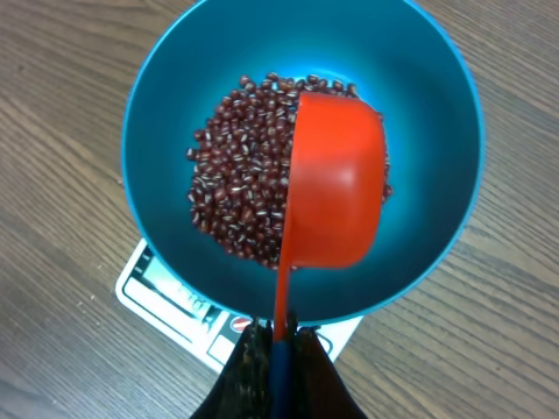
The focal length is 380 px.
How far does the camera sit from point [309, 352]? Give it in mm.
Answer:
75
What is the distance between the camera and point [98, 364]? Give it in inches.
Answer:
11.0
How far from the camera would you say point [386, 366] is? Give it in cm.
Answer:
25.8
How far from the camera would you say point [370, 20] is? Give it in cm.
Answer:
18.9
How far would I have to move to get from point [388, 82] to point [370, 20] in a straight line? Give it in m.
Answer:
0.038
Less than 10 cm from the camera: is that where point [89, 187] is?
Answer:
nope
